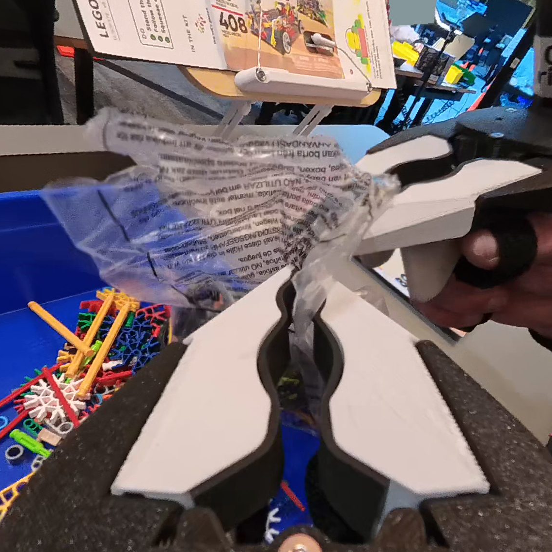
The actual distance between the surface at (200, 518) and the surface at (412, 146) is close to 19.1 centimeters.
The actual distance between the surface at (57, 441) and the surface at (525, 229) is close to 29.6 centimeters.
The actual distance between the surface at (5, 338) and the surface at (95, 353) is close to 7.0 centimeters.
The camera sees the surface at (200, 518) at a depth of 5.7 centimeters.
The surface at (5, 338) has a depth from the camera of 31.0 centimeters.
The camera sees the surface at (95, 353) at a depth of 30.2 centimeters.
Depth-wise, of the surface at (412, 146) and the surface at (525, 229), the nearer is the surface at (525, 229).
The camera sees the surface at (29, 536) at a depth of 5.7 centimeters.
